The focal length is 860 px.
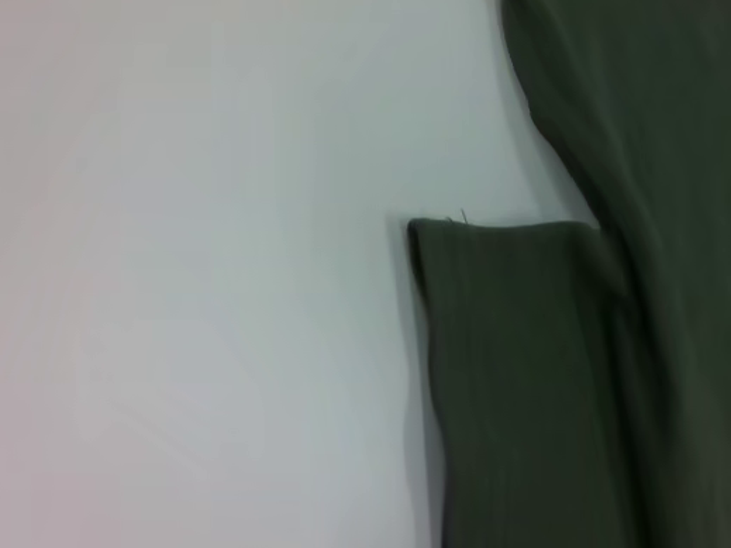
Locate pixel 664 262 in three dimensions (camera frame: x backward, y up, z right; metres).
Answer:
(-0.304, 0.004, 0.106)

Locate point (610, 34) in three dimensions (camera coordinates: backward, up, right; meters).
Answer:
(-0.364, 0.102, 0.104)

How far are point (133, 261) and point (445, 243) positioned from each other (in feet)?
0.317

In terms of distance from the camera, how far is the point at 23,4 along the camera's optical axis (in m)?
0.238

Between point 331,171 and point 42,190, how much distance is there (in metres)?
0.084

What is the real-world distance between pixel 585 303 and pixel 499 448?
6.7 cm

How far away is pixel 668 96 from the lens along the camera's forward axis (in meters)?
0.362

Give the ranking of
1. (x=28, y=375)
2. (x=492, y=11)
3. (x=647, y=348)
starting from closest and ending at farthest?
(x=28, y=375) < (x=647, y=348) < (x=492, y=11)

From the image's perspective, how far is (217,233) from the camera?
23.1 cm

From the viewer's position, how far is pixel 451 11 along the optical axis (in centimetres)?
32.4

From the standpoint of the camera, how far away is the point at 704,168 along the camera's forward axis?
13.71 inches

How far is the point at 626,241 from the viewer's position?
299 mm

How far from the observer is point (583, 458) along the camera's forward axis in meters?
0.253

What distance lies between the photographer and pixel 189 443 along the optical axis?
20.1 cm

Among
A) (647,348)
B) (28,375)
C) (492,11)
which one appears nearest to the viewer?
(28,375)

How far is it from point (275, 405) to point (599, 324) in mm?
120

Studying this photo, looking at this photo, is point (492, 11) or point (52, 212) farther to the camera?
point (492, 11)

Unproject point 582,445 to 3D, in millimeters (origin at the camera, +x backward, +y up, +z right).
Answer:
(-255, -51, 65)

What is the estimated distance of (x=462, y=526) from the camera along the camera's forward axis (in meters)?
0.223

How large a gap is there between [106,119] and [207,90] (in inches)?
1.32

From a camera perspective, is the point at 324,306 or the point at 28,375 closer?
the point at 28,375

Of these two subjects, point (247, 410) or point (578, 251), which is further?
point (578, 251)

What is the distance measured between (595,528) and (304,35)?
17.7 cm
